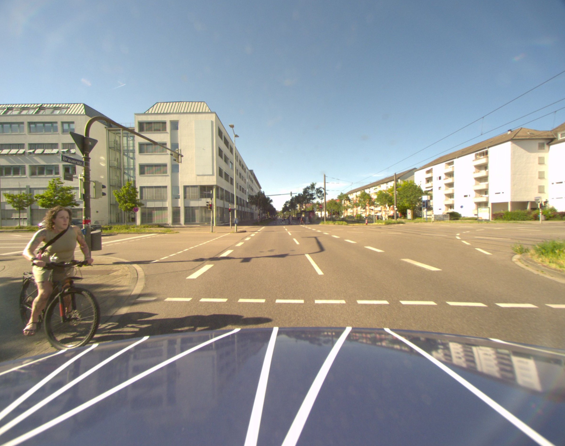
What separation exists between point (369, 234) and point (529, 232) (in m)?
12.1

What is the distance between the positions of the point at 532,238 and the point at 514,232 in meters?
5.19

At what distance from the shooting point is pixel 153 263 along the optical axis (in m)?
7.89

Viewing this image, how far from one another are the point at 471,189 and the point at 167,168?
63.4 meters

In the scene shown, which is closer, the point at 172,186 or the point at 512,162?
the point at 172,186

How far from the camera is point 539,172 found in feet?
136

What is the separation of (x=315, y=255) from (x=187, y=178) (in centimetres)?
3235

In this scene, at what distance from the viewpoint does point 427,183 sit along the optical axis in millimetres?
62166

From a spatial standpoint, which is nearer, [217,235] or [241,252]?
[241,252]

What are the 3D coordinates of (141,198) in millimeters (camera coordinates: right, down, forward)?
(-23501, -4031, 34961)

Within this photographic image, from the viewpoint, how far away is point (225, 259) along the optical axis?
839 cm

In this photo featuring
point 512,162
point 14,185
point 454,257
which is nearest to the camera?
point 454,257

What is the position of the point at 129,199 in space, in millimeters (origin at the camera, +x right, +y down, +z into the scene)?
(-22056, -3413, 30161)

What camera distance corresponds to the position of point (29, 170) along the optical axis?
112 feet

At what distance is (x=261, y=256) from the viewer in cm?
891

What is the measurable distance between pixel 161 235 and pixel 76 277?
19107mm

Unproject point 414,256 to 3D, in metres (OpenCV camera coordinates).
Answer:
(4.88, 1.25, 8.26)

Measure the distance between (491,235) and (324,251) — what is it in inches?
539

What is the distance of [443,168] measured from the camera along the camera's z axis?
5684cm

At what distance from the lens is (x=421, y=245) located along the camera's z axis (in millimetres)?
10976

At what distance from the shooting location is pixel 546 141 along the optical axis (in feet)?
135

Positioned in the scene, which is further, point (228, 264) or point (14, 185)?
point (14, 185)

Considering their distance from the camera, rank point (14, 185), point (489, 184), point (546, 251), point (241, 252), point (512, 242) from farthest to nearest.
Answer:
point (489, 184), point (14, 185), point (512, 242), point (241, 252), point (546, 251)
